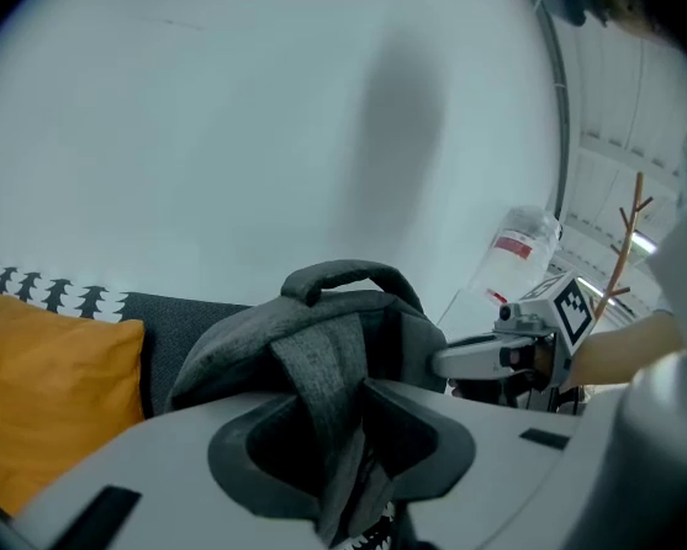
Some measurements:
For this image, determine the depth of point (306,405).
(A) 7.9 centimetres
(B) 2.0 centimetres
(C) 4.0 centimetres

A

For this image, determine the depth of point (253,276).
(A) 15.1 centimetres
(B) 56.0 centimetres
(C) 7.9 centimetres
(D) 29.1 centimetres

D

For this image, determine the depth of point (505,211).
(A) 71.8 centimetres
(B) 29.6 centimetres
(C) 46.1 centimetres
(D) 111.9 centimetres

A

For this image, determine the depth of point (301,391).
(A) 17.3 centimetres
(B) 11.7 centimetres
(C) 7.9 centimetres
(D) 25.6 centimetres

C

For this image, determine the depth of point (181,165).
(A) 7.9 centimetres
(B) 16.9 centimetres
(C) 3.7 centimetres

B

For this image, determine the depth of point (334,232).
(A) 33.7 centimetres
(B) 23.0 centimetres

A

